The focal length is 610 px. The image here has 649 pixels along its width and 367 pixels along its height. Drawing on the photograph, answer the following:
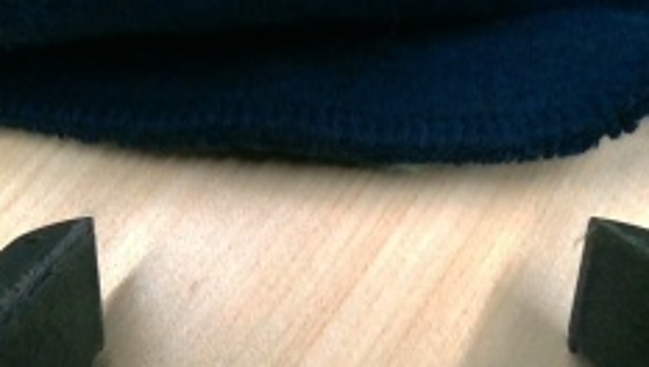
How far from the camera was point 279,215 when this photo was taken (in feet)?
0.372

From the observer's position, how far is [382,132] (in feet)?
0.334

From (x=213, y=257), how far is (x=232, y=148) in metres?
0.020

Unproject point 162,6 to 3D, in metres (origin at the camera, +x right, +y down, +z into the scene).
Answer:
(-0.027, -0.029, 0.100)

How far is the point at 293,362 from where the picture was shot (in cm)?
10.1

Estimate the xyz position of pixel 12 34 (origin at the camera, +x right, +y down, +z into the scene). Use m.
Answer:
(-0.055, -0.026, 0.104)

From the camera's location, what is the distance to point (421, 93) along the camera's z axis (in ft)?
0.348

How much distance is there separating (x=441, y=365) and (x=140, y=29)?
0.078 m

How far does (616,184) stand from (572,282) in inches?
0.92

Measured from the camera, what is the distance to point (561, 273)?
11.2cm

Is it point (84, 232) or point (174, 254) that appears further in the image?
point (174, 254)

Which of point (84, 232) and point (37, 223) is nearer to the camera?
point (84, 232)

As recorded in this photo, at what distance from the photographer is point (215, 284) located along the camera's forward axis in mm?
106

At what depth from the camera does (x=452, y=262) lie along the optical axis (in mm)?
111

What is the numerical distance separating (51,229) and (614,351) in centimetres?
7.9

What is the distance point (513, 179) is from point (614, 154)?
22 mm

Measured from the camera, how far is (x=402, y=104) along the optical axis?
0.344 feet

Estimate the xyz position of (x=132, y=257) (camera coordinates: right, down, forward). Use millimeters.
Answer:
(-35, 13, 108)

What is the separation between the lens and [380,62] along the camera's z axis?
109 millimetres

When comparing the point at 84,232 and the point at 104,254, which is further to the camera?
the point at 104,254

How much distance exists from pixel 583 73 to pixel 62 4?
0.089 meters
